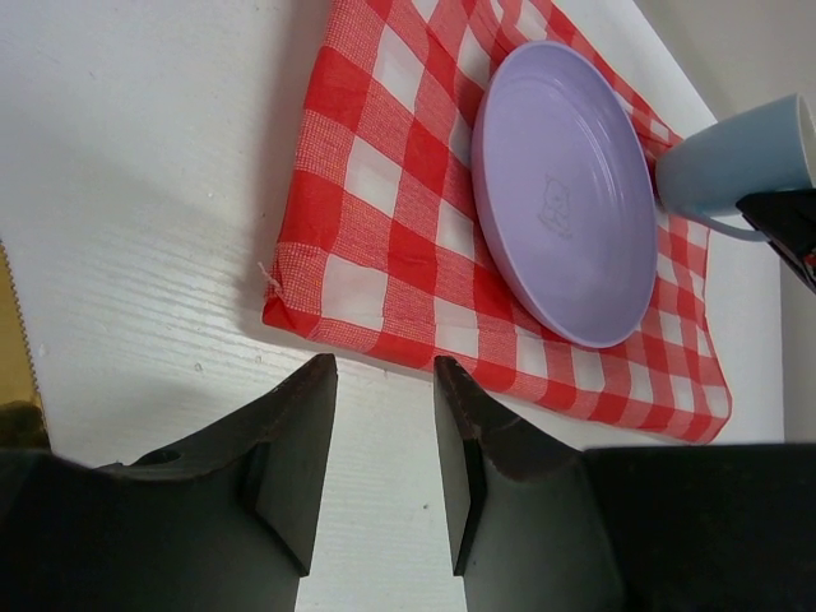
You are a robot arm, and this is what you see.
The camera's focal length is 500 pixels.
### which way to nudge the arm for the blue mug near [760, 149], left or right
Right.

### how far forward along the gripper's axis is the blue mug near [760, 149] relative to the finger tips
[inches]
9.4 inches.

### Moving forward 6 inches along where it's aimed, does the hand stay short of the red-and-white checked cloth near [384, 273]?
No.

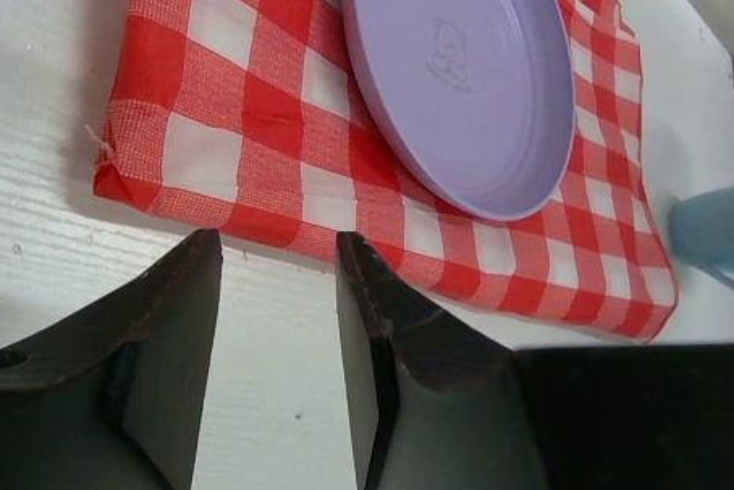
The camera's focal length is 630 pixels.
### which way to nudge the arm for the red-and-white checked cloth near [240, 131], left or right
Left.

### how far forward along the gripper's axis is the red-and-white checked cloth near [240, 131] relative to the finger tips
[inches]
3.3 inches.

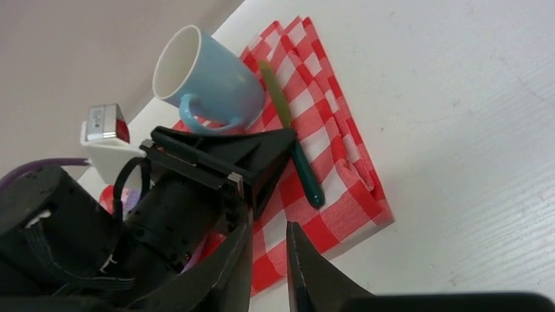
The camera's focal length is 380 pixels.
### which way to nudge the arm for the knife near [313, 190], left or right
Right.

### how far forward along the gripper's axis is the light blue mug near [200, 78] relative to the finger tips
[inches]
8.8 inches.

